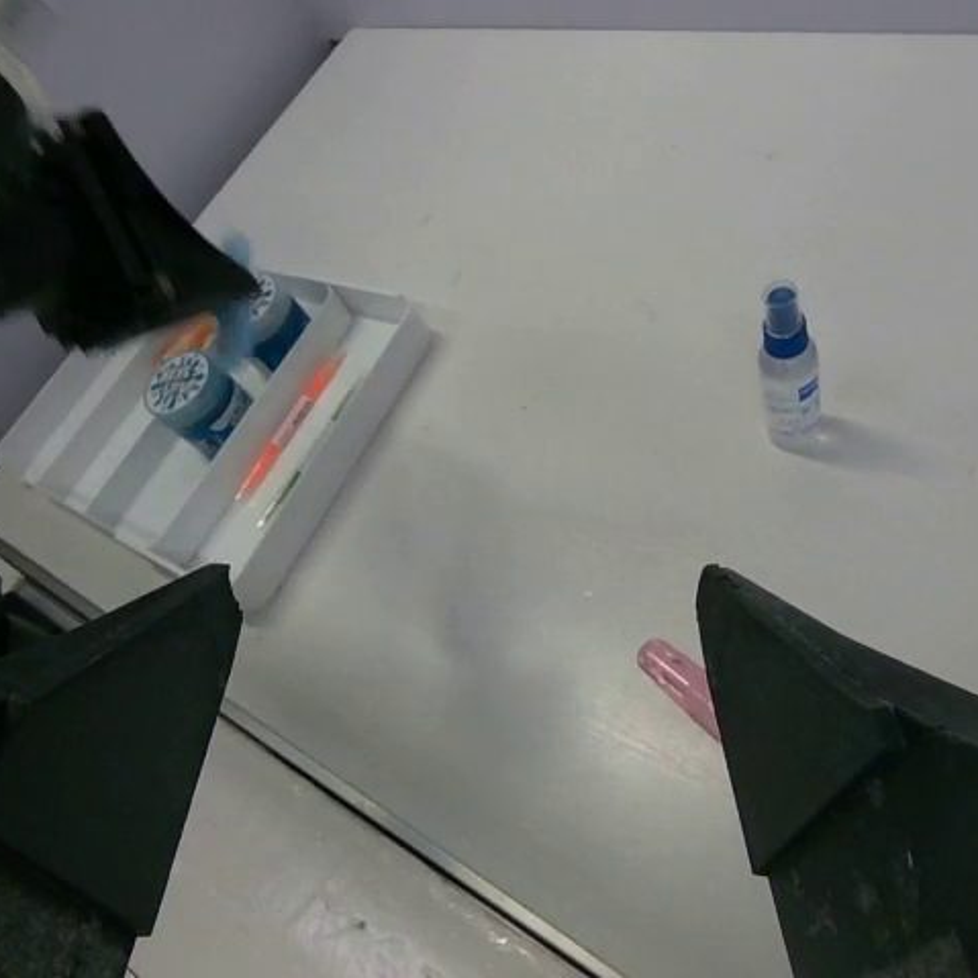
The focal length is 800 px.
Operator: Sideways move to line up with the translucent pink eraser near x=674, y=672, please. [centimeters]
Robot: Should be 10.5 centimeters right.
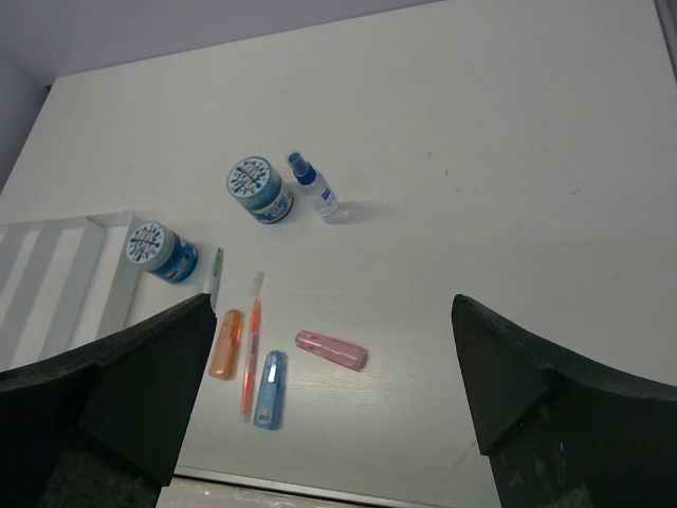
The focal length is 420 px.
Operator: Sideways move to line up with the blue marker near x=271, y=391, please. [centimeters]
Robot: Should be 8.1 centimeters left.
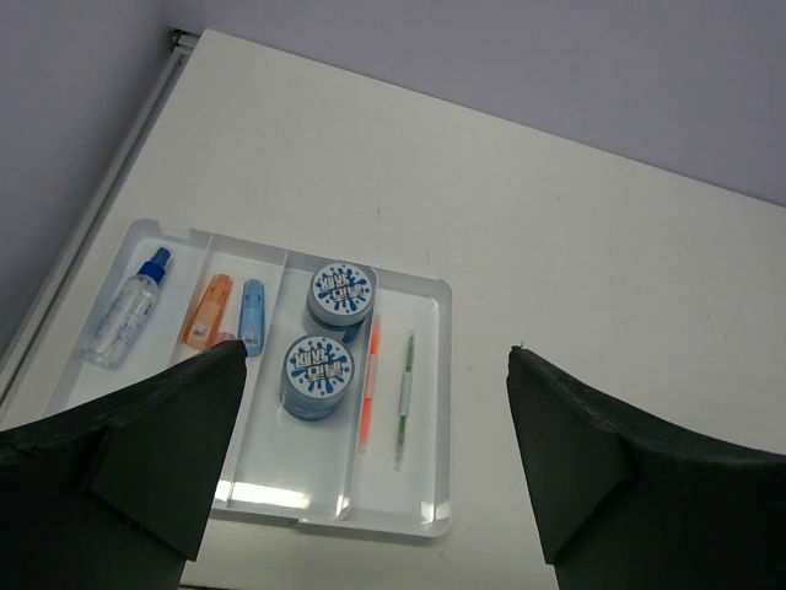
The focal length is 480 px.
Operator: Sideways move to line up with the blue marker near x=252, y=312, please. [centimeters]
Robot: Should be 14.0 centimeters left.
